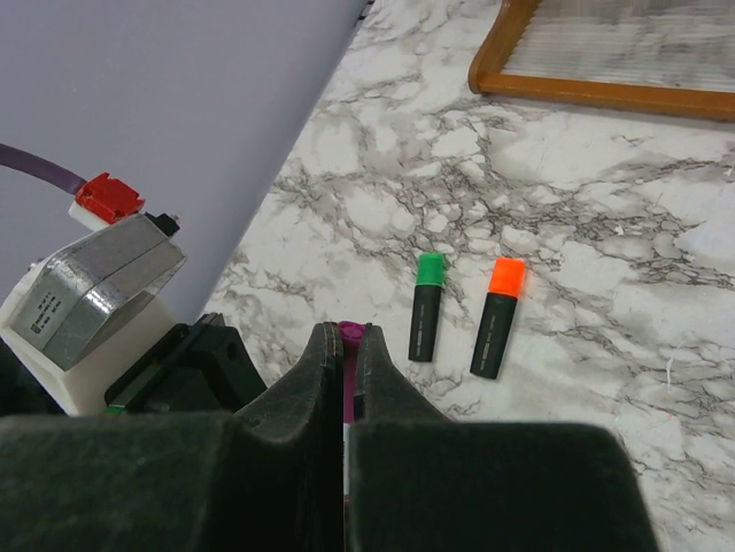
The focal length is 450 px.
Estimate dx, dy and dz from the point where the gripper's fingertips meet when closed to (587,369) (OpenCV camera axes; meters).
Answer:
(0.176, 0.052, 0.203)

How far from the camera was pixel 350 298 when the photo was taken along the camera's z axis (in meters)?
0.505

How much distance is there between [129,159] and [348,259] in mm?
306

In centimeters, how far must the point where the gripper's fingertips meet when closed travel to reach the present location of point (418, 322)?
28.7

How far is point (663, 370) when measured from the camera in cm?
32.4

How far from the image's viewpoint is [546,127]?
44.8 cm

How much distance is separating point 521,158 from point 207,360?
0.378 m

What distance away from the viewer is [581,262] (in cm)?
38.3

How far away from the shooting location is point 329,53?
2.374ft

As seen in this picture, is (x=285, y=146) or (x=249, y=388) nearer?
(x=249, y=388)

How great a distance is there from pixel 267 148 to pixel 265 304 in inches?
10.26

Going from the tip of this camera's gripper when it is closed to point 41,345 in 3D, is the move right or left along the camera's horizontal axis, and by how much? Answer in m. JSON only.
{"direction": "left", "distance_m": 0.096}

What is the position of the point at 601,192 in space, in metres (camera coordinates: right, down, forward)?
(0.203, -0.076, 0.395)

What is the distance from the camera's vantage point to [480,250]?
43.9cm

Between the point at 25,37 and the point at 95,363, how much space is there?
0.483 metres

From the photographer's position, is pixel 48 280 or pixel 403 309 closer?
pixel 48 280

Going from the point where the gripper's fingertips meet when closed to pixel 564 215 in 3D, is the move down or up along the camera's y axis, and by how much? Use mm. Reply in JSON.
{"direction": "up", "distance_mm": 77}

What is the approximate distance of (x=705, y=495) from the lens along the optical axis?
28.9 centimetres

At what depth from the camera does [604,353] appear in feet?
1.146

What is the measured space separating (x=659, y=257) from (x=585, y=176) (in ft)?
0.328

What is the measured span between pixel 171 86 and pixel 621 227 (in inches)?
21.39

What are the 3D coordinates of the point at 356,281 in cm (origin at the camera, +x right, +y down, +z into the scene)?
(-1.6, 0.2, 51.0)

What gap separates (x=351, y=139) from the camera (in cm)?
60.0

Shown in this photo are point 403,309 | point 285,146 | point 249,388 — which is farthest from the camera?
point 285,146

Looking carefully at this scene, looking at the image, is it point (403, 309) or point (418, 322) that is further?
point (403, 309)

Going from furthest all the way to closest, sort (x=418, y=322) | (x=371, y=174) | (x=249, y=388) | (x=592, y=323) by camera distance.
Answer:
(x=371, y=174)
(x=418, y=322)
(x=592, y=323)
(x=249, y=388)

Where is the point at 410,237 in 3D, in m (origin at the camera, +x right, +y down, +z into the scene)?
(0.043, -0.045, 0.490)
